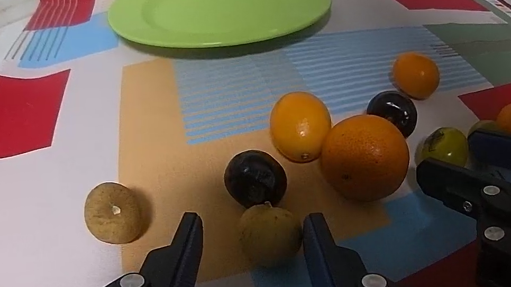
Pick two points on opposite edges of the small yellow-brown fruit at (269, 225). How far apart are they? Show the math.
Actual size ≈ 2.5 cm
Edges: (265, 203), (276, 265)
Size in the image = sqrt((276 - 265)^2 + (265 - 203)^2) = 63 px
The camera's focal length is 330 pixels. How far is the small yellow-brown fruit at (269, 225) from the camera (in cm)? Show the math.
Distance from the camera = focal length * actual size / size in the image = 330 * 2.5 / 63 = 13.1 cm
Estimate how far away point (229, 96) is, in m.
0.21
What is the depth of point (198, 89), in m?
0.22
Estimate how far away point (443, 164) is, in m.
0.13
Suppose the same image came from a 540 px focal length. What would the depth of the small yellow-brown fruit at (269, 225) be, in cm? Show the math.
Distance from the camera = focal length * actual size / size in the image = 540 * 2.5 / 63 = 21.4 cm
